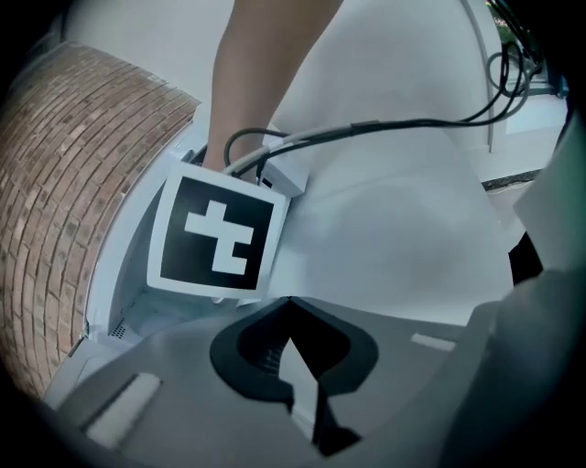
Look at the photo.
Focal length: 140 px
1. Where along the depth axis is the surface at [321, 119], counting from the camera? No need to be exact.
0.39m
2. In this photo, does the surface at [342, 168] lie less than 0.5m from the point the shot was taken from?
yes
